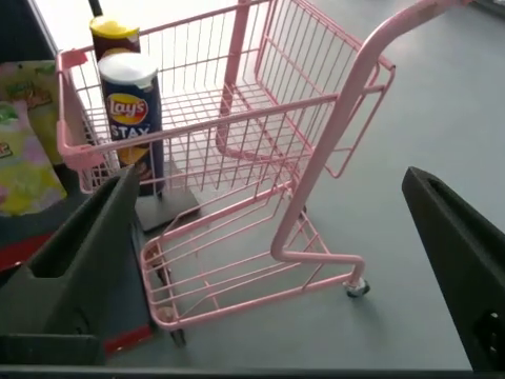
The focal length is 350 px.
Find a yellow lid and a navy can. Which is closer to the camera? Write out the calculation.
Yellow lid: pixel (107, 27), depth ≈ 48.2 cm
Navy can: pixel (128, 70), depth ≈ 40.2 cm
Comparison: 40.2 < 48.2
Closer: navy can
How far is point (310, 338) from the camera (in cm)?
101.6
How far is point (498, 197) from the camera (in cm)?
137.1
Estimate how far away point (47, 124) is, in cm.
68.2
